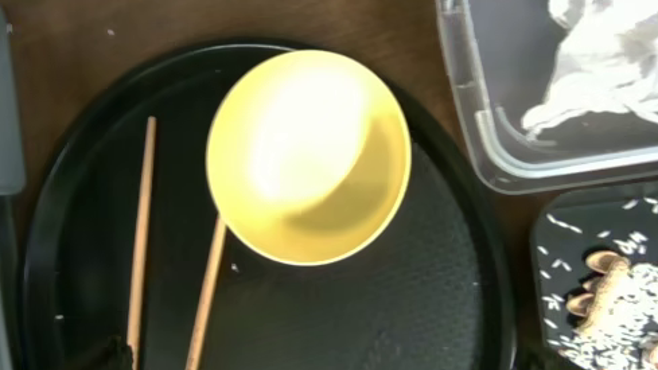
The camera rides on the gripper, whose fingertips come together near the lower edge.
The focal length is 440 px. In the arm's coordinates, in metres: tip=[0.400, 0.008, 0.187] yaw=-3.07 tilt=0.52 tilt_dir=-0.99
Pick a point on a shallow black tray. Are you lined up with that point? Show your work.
Shallow black tray: pixel (359, 345)
Where the gripper would land: (400, 262)
Error right in the image ≈ -0.026 m
Error up in the image ≈ -0.054 m
Image right, in the arm's axes = (cos(yaw), sin(yaw)) = (cos(-3.07), sin(-3.07)) = (-0.997, -0.072)
Image up, in the arm's axes = (-sin(yaw), cos(yaw)) = (0.072, -0.997)
Move = error right · image right + error up · image up = -0.026 · (-0.997, -0.072) + (-0.054) · (0.072, -0.997) = (0.022, 0.056) m
Target = tip + move = (0.400, 0.008) + (0.022, 0.056) = (0.422, 0.064) m
Length of the move = √(0.022² + 0.056²) = 0.060 m
Lined up (within 0.02 m)? 0.060 ≥ 0.02, so no
